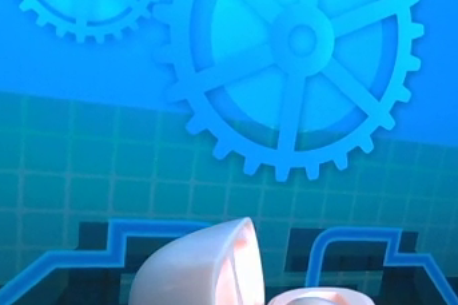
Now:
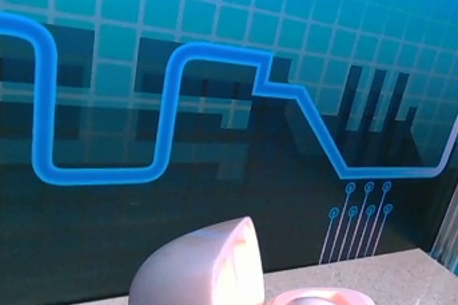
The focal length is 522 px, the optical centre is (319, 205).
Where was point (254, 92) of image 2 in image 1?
[385, 263]
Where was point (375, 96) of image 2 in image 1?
out of view
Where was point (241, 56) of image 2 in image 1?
[373, 234]
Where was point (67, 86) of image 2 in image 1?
hidden
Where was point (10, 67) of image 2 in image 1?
hidden
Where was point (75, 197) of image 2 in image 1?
out of view
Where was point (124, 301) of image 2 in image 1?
out of view
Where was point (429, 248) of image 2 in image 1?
out of view
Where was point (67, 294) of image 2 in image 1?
out of view
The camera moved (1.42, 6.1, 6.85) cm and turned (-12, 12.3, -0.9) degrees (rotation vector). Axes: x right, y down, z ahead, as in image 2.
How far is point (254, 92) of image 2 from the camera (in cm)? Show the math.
In image 1: (385, 263)
Lens distortion: small
Corrected for the turn = (385, 263) rotated by (12, -12.3, 0.9) degrees = (272, 153)
Disparity in y = 153 - 92 = 61 px
Pixels from centre = 153 - 205 = -52 px
Depth = (focal length * move down - pixels from centre * move ahead) / disparity = (522 * 6.1 - (-52) * 6.85) / 61 = (3184.2 - (-356.2)) / 61 = 3540.4 / 61 = 58.0 cm
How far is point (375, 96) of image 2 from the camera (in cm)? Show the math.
In image 1: out of view, so can't triangulate
Estimated depth ~ 69.2 cm
